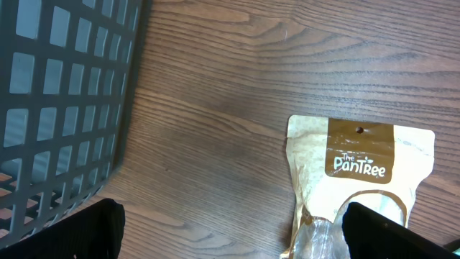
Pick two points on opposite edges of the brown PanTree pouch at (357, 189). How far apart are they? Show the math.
Real span ~ 13.1 cm
Edges: (293, 186), (414, 193)
Span in the image = sqrt((414 - 293)**2 + (193 - 186)**2) = 121 px
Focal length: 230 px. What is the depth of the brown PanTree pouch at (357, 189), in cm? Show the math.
Depth = focal length * real span / span in the image = 230 * 13.1 / 121 = 24.9 cm
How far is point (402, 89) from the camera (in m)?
0.254
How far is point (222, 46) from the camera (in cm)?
28.7
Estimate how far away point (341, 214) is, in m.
0.251
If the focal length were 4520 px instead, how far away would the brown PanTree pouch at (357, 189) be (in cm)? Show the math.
Depth = focal length * real span / span in the image = 4520 * 13.1 / 121 = 489.4 cm
